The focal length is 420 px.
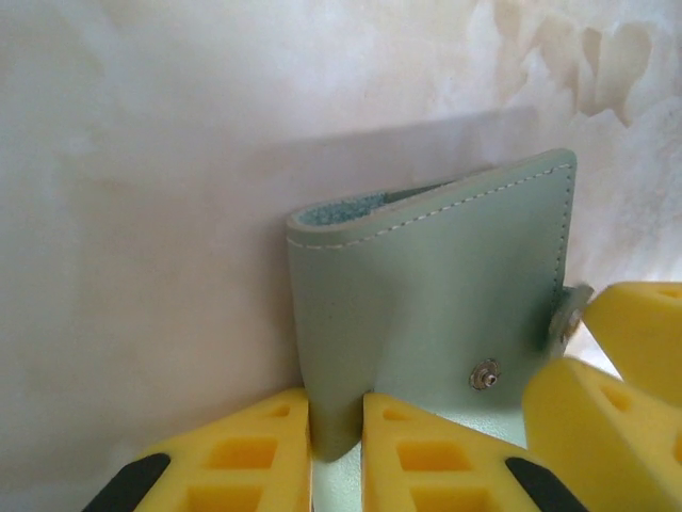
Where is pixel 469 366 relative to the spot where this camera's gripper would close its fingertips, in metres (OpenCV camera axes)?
(0.032, -0.008, 0.008)

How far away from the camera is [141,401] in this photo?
2.94 inches

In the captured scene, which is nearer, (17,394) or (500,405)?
(17,394)

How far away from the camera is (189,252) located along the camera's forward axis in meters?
0.070

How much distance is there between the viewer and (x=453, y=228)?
0.082 m

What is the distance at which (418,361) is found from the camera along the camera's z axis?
9.1 centimetres

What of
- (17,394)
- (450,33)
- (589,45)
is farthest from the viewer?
(589,45)

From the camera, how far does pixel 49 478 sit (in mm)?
70

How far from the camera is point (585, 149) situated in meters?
0.127

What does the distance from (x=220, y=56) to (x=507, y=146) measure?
75mm

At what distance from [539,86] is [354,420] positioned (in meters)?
0.093

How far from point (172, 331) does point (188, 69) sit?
0.043 meters

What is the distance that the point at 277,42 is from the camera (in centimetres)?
6.6

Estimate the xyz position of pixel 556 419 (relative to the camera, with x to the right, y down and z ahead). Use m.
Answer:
(0.046, 0.033, 0.085)

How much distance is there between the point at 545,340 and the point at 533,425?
0.033 meters

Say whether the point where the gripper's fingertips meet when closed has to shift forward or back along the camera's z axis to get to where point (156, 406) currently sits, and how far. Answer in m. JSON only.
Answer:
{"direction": "back", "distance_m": 0.017}

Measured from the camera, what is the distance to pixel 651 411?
75 mm

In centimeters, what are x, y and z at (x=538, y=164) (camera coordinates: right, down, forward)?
(4.5, -2.1, 9.1)

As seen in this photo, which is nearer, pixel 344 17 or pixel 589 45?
pixel 344 17

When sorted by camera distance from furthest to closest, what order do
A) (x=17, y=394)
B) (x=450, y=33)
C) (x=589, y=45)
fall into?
(x=589, y=45)
(x=450, y=33)
(x=17, y=394)

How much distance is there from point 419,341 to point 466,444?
0.080 feet

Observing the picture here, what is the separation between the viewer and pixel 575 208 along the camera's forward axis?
13.6 centimetres

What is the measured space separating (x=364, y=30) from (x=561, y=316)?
89 mm

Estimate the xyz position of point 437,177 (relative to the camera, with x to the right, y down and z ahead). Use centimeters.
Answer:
(2.4, -1.9, 9.6)

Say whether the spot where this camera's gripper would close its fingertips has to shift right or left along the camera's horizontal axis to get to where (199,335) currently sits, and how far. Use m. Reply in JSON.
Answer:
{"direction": "left", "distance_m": 0.025}

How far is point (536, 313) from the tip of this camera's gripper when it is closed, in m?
0.059

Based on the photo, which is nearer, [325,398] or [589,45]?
[325,398]
